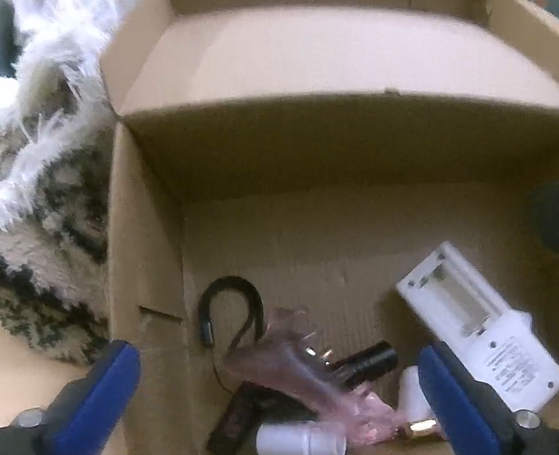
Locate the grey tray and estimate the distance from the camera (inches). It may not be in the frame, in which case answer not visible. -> not visible
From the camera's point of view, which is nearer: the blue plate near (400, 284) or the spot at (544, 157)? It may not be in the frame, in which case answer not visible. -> not visible
